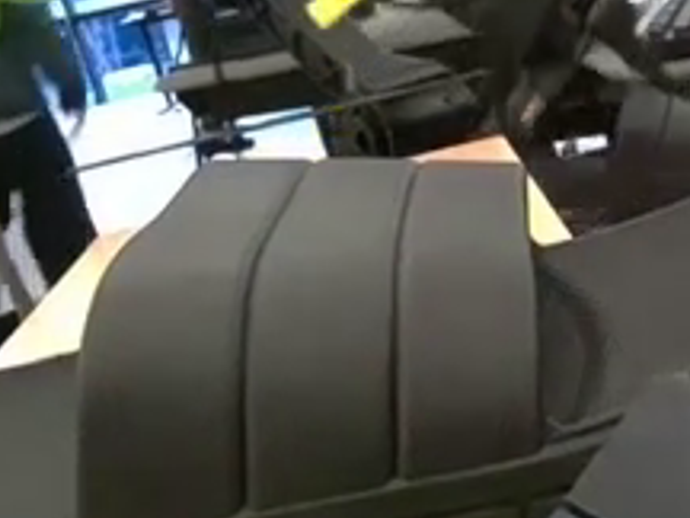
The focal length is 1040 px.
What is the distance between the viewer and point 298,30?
0.77 meters

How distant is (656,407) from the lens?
0.09 metres

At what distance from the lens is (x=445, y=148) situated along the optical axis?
702mm

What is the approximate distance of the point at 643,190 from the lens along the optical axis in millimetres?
570

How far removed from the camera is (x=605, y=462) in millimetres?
82

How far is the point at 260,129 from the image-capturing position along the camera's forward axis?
1.20 meters

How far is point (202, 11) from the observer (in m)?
1.17
